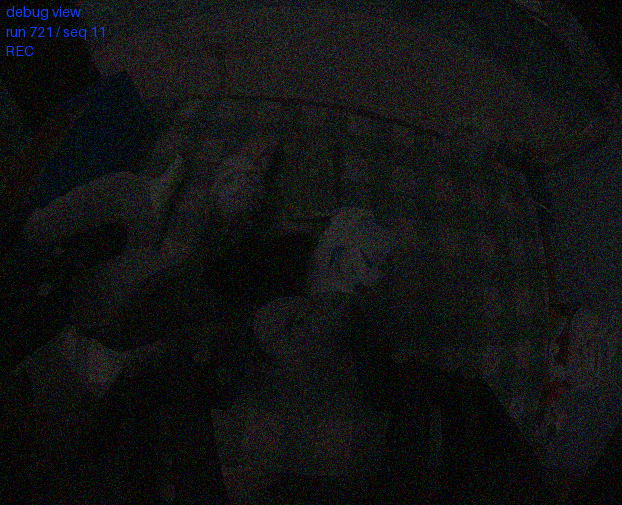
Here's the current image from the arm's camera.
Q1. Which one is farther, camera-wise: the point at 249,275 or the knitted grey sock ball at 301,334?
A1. The point at 249,275

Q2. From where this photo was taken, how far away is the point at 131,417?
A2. 42 mm

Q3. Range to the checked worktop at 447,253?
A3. 235 mm

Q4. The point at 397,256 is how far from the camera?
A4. 234 mm

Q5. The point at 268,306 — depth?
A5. 106 mm

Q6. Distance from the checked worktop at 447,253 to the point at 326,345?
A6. 210 mm

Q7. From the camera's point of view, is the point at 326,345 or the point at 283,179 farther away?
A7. The point at 283,179

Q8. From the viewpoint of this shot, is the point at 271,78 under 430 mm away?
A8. No

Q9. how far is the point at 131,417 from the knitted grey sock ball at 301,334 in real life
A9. 74 mm

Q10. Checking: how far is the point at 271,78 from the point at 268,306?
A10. 873 mm

